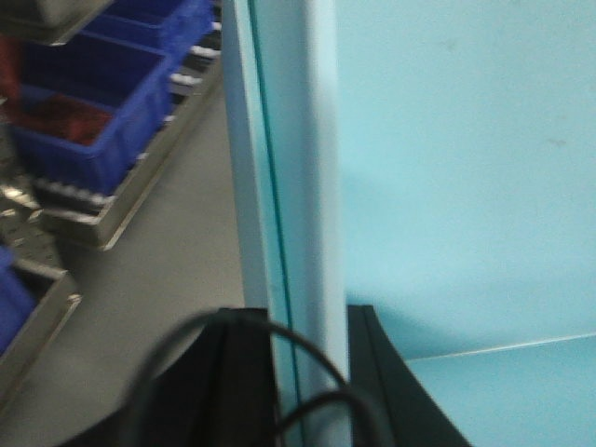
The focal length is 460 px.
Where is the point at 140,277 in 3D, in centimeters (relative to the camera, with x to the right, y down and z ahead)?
(-34.6, 17.9, 109.4)

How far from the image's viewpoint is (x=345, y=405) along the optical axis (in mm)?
79

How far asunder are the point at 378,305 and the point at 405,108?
8.9 centimetres

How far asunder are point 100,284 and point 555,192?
110.0 centimetres

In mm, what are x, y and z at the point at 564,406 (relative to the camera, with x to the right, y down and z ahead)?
(123, 90, 203)

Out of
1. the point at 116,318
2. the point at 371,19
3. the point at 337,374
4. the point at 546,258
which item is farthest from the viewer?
the point at 116,318

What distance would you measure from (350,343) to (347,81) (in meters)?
0.104

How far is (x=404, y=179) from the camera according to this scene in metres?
0.179

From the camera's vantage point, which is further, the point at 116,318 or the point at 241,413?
the point at 116,318

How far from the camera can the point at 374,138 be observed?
173 millimetres

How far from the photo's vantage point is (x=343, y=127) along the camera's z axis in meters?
0.172

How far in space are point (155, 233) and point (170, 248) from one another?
0.179 ft

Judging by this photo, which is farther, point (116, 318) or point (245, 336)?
point (116, 318)

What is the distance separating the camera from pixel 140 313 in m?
1.069

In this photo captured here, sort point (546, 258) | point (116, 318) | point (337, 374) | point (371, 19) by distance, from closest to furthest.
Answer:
point (337, 374)
point (371, 19)
point (546, 258)
point (116, 318)

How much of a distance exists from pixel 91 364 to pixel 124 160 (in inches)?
19.75

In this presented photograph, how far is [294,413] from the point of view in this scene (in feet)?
0.268

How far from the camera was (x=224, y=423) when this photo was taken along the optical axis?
78mm

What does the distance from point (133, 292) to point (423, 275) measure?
3.263ft

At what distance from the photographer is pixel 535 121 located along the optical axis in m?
0.184

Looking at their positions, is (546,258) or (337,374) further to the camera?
(546,258)

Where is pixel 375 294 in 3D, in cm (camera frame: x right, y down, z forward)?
(4.0, 4.1, 20.2)

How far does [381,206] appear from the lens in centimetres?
18.3
